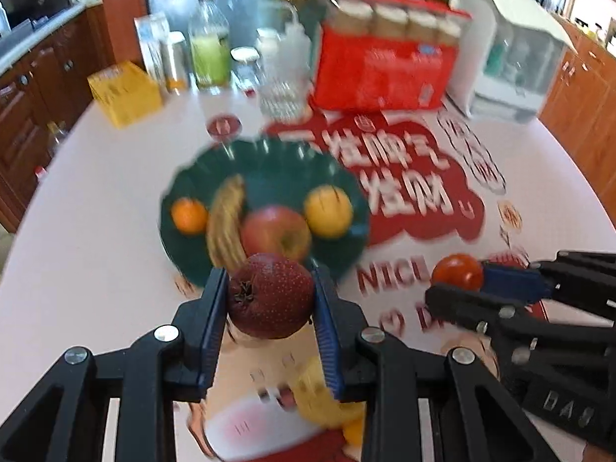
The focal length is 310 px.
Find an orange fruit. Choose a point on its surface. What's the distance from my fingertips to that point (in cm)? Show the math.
Where the fingertips would meet: pixel (263, 280), depth ≈ 13.1 cm
Orange fruit: pixel (190, 216), depth ≈ 32.3 cm
Ahead = object depth - fingertip depth = 32.3 - 13.1 = 19.2 cm
Right of the fingertips ≈ -7.9 cm
Down from the fingertips ≈ -1.8 cm
Straight-line distance = sqrt(ahead^2 + right^2 + down^2) = sqrt(19.2^2 + (-7.9)^2 + (-1.8)^2) = 20.8 cm
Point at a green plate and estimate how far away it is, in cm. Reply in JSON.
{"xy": [281, 171], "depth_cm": 40.5}
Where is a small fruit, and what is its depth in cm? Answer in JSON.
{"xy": [270, 292], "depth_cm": 10.1}
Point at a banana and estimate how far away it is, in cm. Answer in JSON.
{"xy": [226, 252], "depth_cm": 29.3}
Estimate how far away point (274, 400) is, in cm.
23.4
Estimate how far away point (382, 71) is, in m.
0.448
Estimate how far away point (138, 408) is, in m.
0.051
